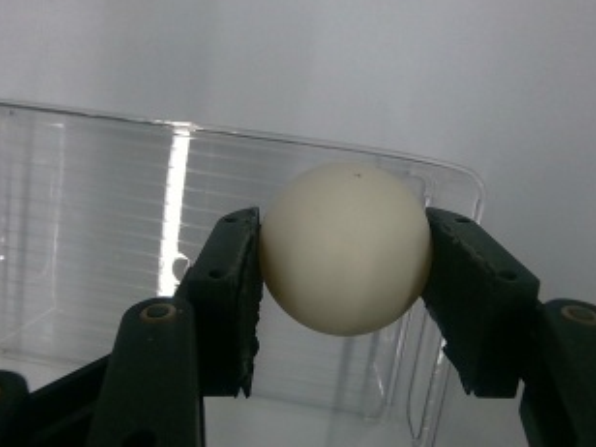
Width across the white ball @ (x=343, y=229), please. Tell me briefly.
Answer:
Just about 33 mm.
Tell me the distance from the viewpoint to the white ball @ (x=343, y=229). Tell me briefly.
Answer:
Approximately 76 mm.
